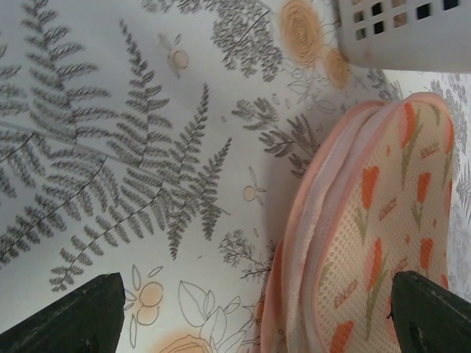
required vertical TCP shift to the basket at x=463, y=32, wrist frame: 0.066 m up
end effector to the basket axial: 0.103 m
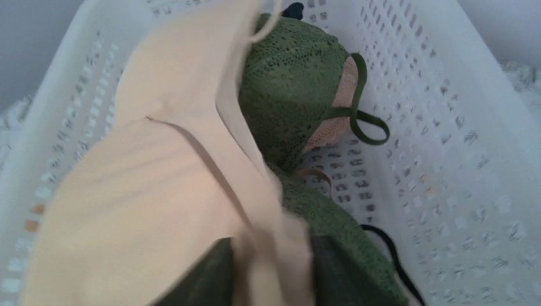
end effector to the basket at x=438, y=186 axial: 0.056 m
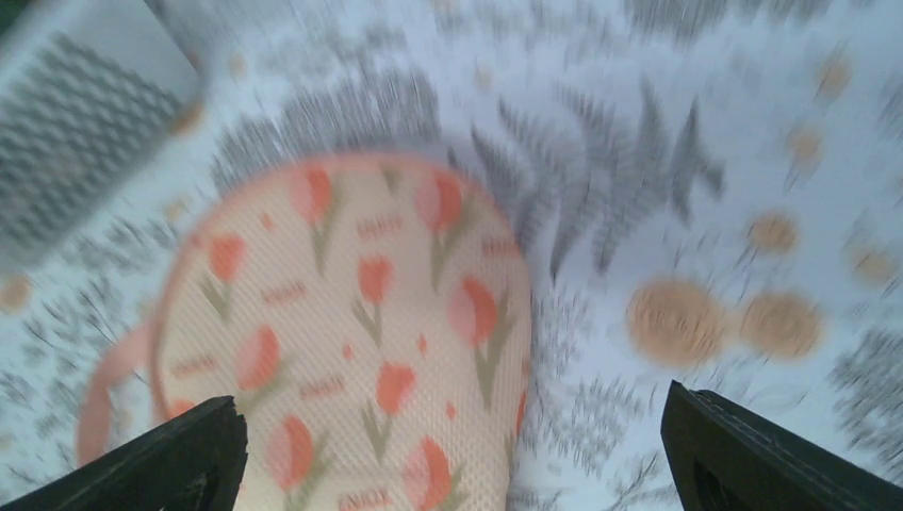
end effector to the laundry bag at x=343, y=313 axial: 0.110 m
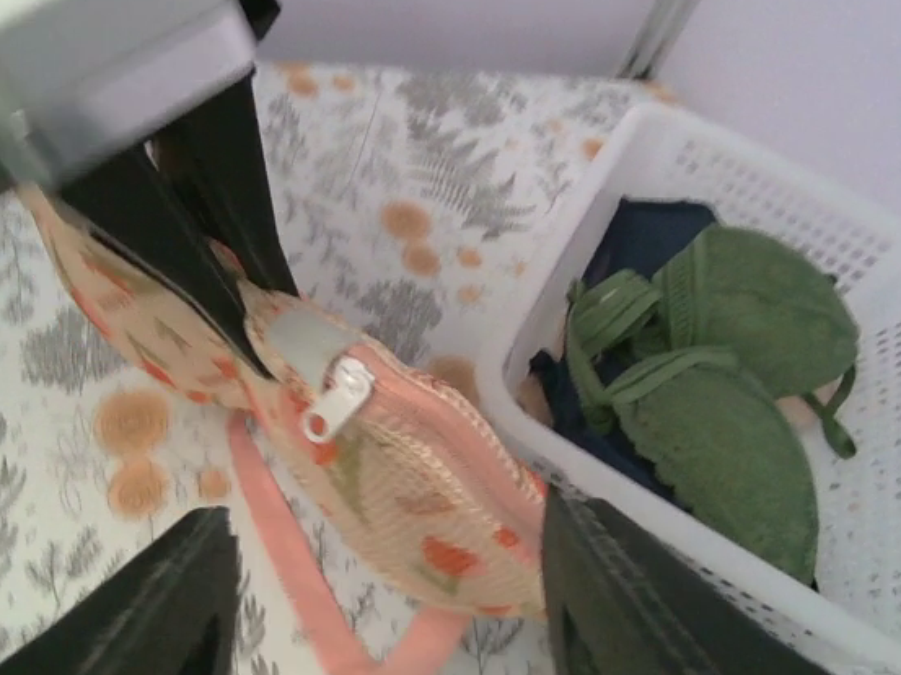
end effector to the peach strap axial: 0.167 m
